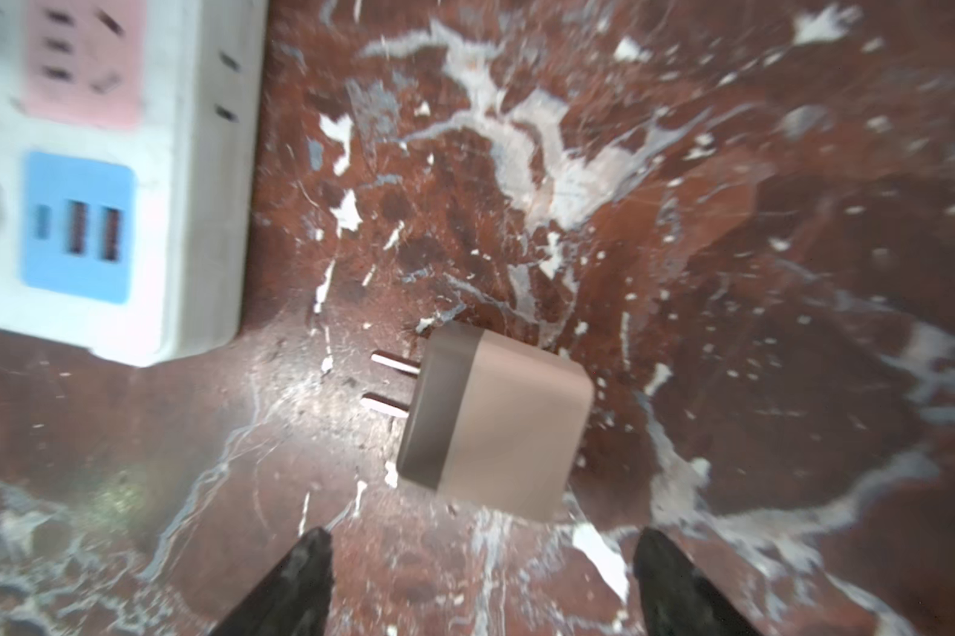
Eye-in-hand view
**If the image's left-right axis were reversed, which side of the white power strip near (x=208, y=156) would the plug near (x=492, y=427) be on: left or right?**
Left

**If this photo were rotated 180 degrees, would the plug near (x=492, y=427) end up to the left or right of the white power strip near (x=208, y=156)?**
Left

